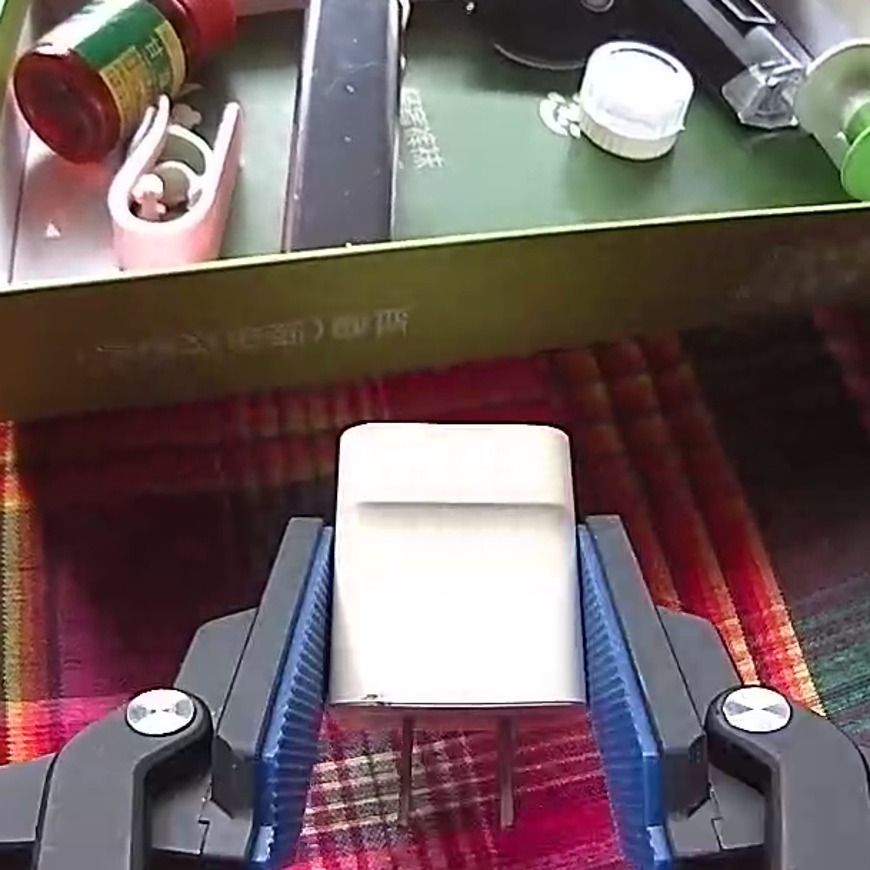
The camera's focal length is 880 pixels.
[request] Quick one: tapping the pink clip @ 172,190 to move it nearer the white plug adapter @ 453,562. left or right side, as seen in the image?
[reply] left
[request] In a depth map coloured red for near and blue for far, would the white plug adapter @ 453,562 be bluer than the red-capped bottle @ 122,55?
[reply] no
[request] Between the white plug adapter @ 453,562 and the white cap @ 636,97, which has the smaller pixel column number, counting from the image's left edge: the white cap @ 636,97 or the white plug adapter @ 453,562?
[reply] the white plug adapter
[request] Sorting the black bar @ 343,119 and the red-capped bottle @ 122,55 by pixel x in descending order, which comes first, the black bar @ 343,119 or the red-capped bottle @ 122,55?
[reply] the black bar
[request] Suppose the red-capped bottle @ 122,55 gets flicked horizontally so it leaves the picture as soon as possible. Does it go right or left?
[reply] left
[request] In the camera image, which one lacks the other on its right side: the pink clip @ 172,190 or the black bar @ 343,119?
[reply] the black bar
